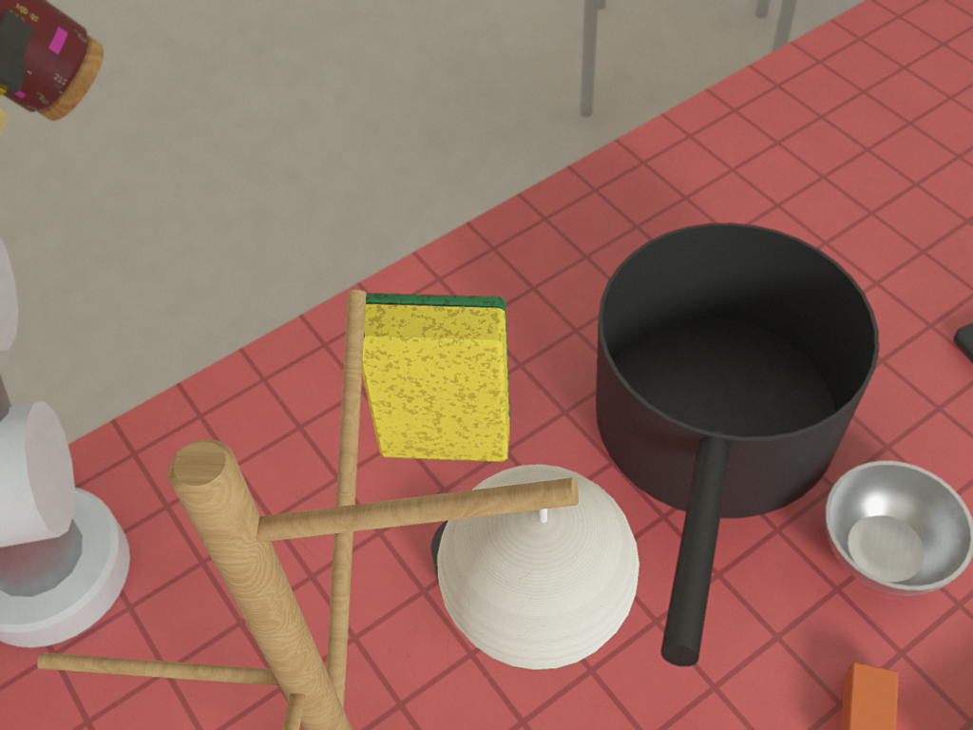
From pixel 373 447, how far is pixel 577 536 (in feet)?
1.975

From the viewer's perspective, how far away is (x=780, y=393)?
888 mm

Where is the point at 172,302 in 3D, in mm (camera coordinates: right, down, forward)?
(-608, -121, 2119)

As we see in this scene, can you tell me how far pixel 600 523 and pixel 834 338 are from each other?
61.9cm

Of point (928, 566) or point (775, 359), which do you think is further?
point (775, 359)

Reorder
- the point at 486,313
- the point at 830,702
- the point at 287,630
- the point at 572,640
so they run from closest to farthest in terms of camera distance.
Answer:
the point at 572,640, the point at 287,630, the point at 486,313, the point at 830,702

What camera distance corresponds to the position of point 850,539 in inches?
31.82

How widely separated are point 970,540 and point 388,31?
211.7cm

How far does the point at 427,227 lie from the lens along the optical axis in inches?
87.03

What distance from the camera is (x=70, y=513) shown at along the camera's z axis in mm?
737

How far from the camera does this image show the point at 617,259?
3.230 ft

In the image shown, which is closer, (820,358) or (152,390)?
(820,358)

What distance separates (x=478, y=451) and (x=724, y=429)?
361 millimetres

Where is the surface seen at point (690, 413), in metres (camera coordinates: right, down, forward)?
(0.164, 0.039, 0.880)

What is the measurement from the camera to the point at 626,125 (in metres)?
2.365

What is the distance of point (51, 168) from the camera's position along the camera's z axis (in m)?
2.355

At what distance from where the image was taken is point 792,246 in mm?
843
